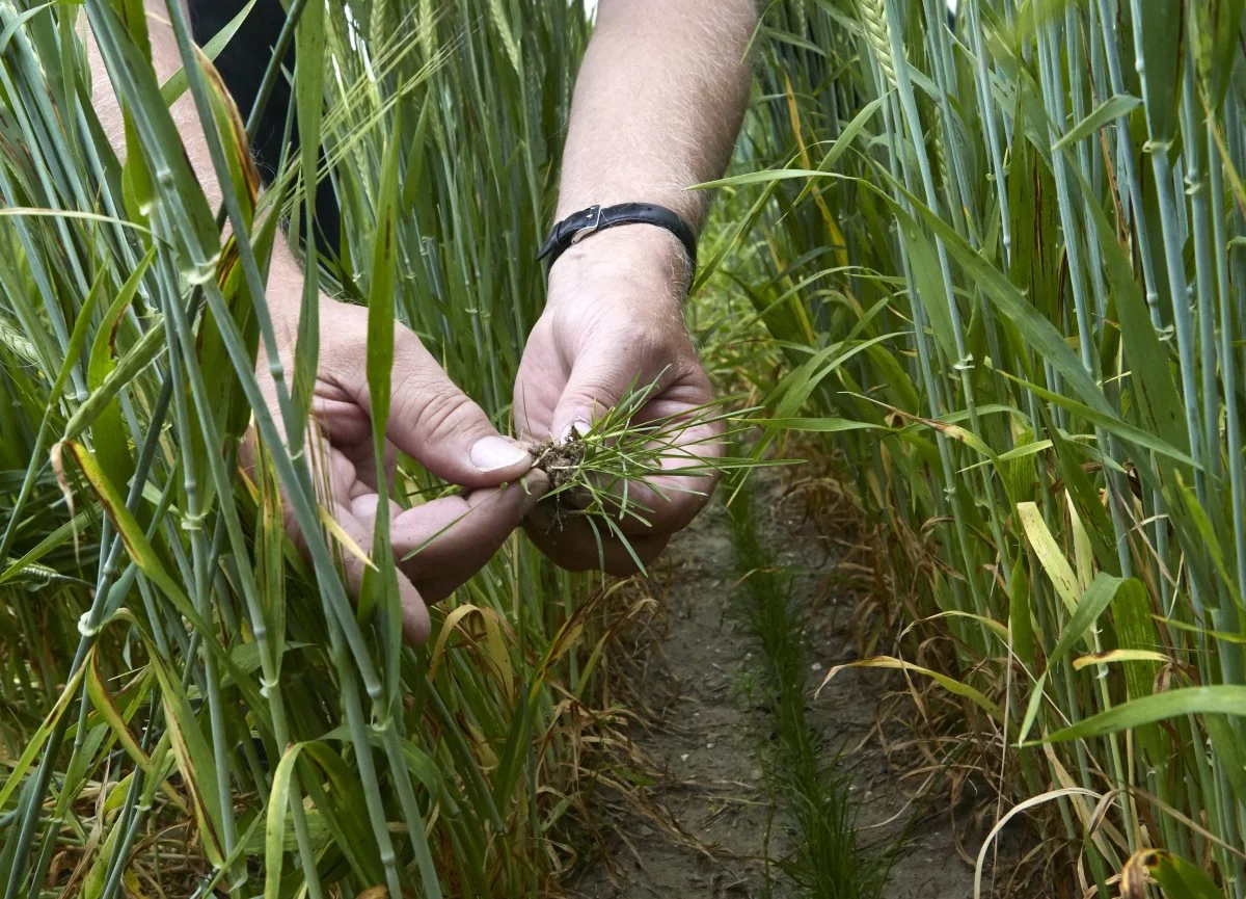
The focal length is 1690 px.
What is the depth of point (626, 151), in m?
0.80
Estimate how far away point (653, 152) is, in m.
0.80
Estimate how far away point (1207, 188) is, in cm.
48.2
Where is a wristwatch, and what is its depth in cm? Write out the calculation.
Position in the image: (613, 218)
Endpoints: (549, 233), (689, 225)
Size in the image = sqrt((689 - 549)^2 + (233 - 225)^2) = 140 px
Physical size ≈ 6.5 cm
Distance from the camera = focal length * physical size / size in the image = 1690 * 6.5 / 140 = 78.5 cm
